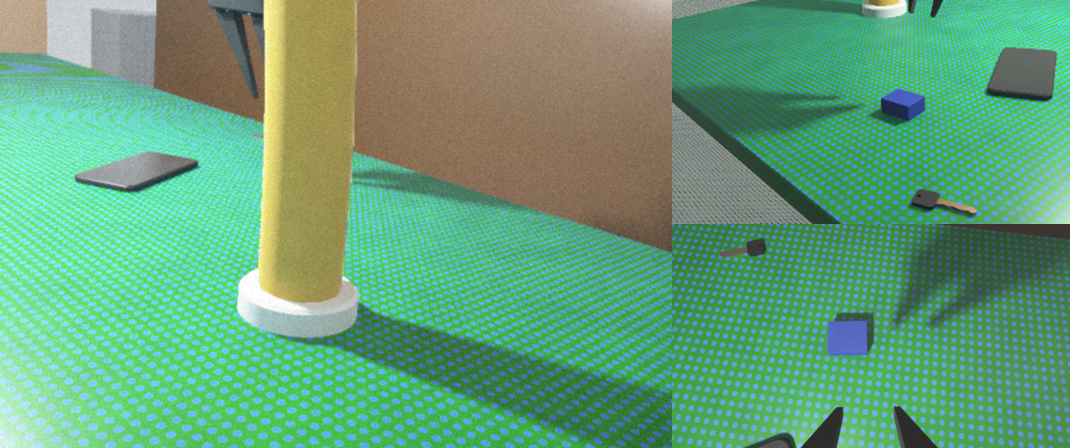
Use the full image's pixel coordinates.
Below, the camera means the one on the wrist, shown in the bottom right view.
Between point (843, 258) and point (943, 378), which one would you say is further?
point (843, 258)

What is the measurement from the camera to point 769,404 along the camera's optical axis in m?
0.21

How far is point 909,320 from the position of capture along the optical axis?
0.786 ft

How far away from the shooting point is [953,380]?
0.726 ft

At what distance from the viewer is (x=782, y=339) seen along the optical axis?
23.2cm

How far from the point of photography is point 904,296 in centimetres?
24.7

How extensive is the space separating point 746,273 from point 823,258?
9.6 centimetres

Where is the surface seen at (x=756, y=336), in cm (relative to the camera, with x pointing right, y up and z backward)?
(-12.8, -0.1, -23.2)

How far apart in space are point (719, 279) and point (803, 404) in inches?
7.25

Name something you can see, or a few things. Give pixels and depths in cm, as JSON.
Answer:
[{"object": "key", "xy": [749, 249], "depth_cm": 25.9}, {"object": "block", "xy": [847, 338], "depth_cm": 21.3}]

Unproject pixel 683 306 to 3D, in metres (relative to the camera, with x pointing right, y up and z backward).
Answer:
(-0.218, 0.034, -0.242)

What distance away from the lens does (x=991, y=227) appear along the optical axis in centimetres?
66.8

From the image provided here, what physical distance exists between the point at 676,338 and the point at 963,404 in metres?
0.32

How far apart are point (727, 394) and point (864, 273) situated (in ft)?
0.66

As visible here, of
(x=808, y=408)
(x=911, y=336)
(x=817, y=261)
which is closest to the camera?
(x=808, y=408)

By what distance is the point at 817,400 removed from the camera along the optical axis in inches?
8.44

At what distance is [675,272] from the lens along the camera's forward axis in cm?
25.4

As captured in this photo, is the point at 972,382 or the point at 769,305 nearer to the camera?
the point at 972,382
